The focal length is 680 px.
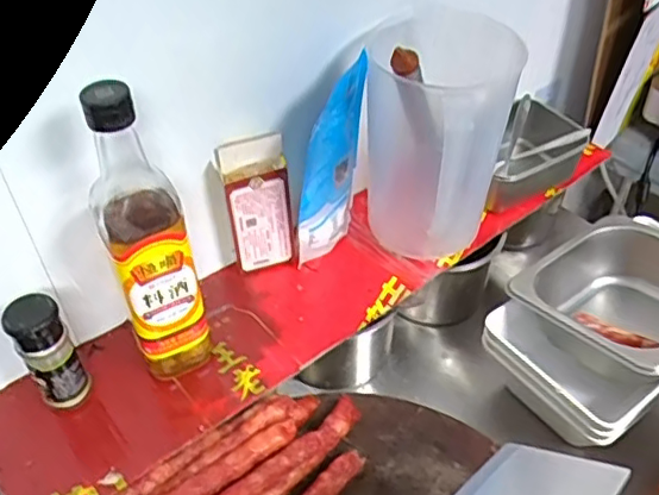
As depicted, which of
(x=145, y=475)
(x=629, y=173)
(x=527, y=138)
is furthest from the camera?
(x=629, y=173)

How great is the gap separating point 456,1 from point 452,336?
0.516m

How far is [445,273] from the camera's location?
0.698 metres

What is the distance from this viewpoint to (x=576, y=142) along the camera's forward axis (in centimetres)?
75.2

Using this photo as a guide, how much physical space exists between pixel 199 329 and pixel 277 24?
425 millimetres

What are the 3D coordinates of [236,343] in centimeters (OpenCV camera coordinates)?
(-8.5, 8.7, 62.2)

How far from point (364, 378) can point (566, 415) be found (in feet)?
0.754

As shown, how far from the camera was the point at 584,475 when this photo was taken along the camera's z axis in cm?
36.3

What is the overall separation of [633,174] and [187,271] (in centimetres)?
82.0

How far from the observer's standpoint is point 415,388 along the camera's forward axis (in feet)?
2.400

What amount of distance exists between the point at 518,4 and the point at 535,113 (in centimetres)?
19.5

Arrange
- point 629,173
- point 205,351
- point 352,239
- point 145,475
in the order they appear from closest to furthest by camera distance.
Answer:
1. point 145,475
2. point 205,351
3. point 352,239
4. point 629,173

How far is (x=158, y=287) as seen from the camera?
20.10 inches

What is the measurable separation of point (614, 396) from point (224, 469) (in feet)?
1.190

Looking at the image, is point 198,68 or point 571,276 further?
point 198,68

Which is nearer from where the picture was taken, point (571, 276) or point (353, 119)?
point (353, 119)

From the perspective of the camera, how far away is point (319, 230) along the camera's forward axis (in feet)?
2.184

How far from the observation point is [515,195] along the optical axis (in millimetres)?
729

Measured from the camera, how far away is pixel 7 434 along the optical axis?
0.558 m

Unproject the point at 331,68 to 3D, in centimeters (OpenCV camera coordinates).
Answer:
(0.2, -16.9, 64.3)

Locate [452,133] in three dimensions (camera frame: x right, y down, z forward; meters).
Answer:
(0.095, -0.088, 0.527)

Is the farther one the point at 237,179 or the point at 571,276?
the point at 571,276

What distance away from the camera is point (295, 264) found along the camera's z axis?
2.259 ft
